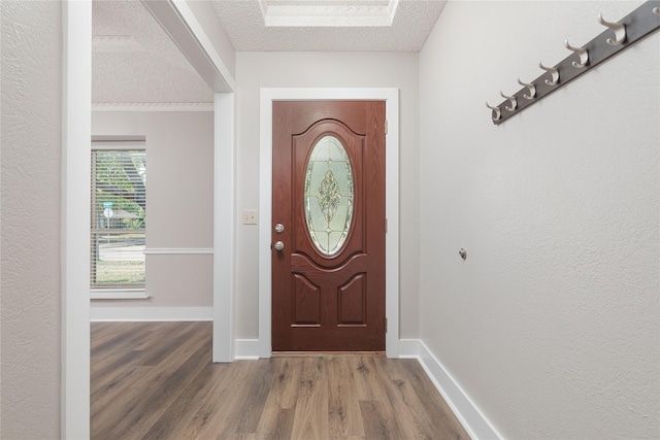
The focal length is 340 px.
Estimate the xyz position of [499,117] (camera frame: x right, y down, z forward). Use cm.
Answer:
(70, -42, 142)

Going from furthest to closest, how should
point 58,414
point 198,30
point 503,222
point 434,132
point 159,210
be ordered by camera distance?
1. point 159,210
2. point 434,132
3. point 198,30
4. point 503,222
5. point 58,414

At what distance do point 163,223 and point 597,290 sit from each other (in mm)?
3865

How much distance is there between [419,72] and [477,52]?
1.10 m

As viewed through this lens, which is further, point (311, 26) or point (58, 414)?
point (311, 26)

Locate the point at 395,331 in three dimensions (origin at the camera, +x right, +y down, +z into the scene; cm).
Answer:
(50, 86, 262)

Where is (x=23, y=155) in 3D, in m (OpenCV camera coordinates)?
(-0.72, -0.15, 0.80)

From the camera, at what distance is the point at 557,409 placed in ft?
3.54

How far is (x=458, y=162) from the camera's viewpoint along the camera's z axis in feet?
6.23

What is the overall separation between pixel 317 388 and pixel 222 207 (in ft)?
4.60

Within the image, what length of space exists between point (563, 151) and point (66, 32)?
1458 millimetres

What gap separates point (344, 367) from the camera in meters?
2.42

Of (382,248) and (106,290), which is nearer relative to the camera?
(382,248)

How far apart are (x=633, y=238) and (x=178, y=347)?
3.05m

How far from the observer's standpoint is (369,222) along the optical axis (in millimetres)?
2678

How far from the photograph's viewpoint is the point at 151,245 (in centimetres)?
381

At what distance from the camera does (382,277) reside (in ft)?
8.75

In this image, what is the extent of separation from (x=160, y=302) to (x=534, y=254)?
3765 mm

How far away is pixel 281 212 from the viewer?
2.65 meters

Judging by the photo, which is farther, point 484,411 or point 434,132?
point 434,132

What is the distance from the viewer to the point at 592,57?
912mm

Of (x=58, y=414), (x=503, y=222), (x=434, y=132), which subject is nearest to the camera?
(x=58, y=414)

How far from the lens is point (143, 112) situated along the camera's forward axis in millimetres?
3814
